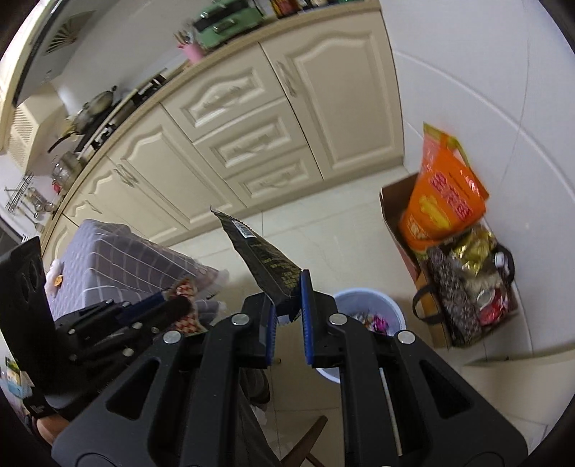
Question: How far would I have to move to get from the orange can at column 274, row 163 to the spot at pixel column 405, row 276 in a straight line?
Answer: I don't see the orange can anywhere in the frame.

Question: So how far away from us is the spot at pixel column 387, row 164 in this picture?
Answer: 38 inches or so.

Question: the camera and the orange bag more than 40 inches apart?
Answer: no

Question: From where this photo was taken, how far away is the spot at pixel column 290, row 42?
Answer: Estimated at 20 inches.

